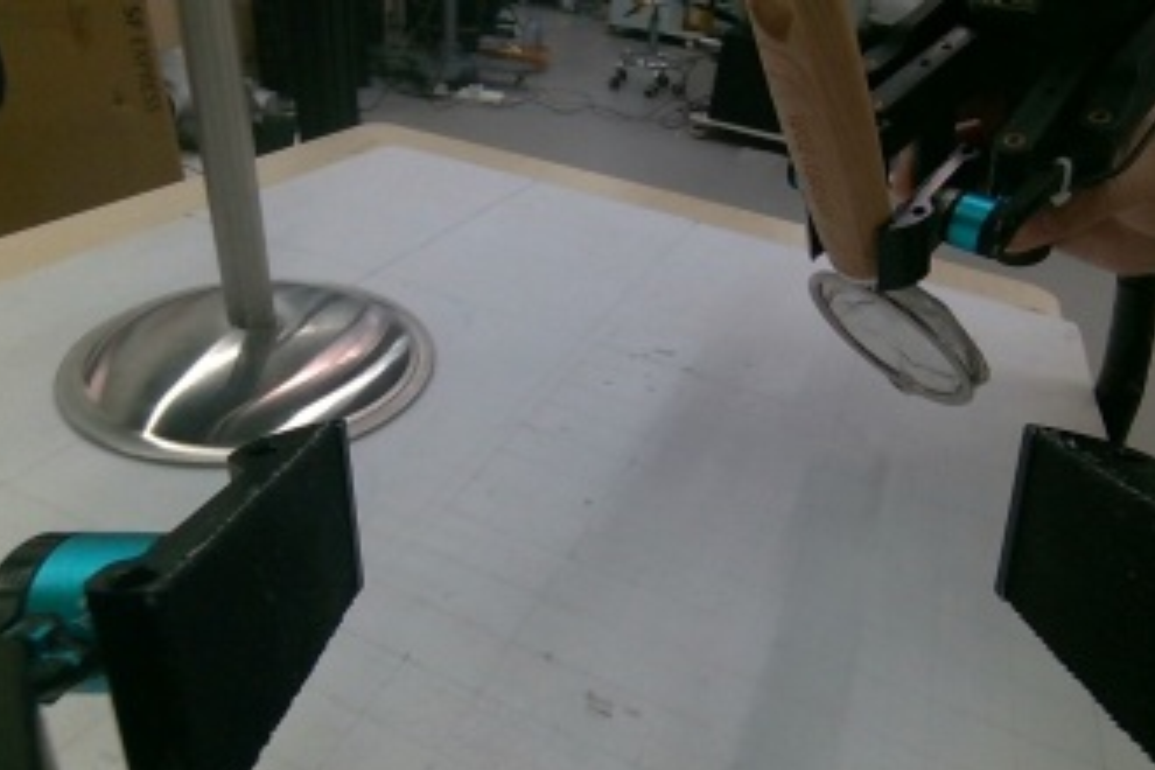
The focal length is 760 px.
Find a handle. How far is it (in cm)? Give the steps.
Position in the image: (831, 145)
Edges: (787, 146), (872, 123)
Span in the image = √((872 - 787)² + (146 - 123)²) = 88 px
Real span ≈ 1.9 cm
Distance from the camera = focal length × real span / span in the image = 760 × 1.9 / 88 = 16.4 cm
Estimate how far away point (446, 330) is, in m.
0.367
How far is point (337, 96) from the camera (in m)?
1.268
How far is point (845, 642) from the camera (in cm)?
23.9
